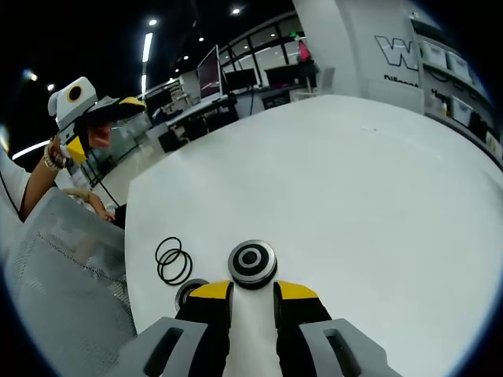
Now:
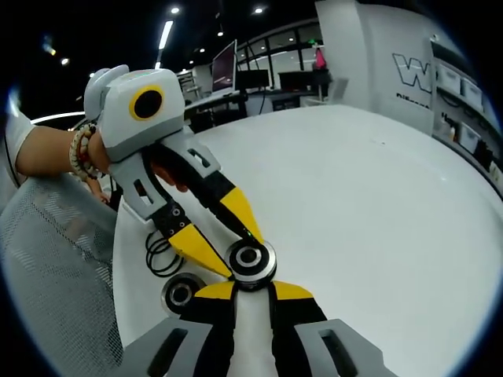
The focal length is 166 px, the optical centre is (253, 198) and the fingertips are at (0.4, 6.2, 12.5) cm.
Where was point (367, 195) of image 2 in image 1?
[361, 185]
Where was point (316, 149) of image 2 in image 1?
[308, 144]
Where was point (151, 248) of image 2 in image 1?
[161, 260]
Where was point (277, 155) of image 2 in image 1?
[270, 155]
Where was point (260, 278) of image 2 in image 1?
[261, 277]
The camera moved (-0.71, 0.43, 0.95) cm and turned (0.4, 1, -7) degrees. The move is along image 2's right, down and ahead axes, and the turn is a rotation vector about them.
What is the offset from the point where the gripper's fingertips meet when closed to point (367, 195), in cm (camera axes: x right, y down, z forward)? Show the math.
Same point in image 1: (361, 185)
Lens distortion: too large to triangulate
Depth by eye: about 18.5 cm
Right of the camera: about 15.2 cm
Down from the camera: about -0.5 cm
From the fingertips = (right, down, depth) - fingertips = (15.2, -0.5, 18.5) - (0.4, 6.2, 12.5) = (14.8, -6.7, 6.0) cm
Between the fingers? no
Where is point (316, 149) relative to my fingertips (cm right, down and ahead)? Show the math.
Same point in image 1: (308, 144)
Lens distortion: small
Without the rotation = (308, 144) rotated by (-0.4, -1, 7) degrees = (311, 152)
Parallax in x = 311 - 316 = -5 px, too small to triangulate
Depth by eye: about 30.3 cm
Right of the camera: about 12.4 cm
Down from the camera: about -9.8 cm
From the fingertips = (right, down, depth) - fingertips = (12.4, -9.8, 30.3) - (0.4, 6.2, 12.5) = (12.0, -16.0, 17.8) cm
Between the fingers? no
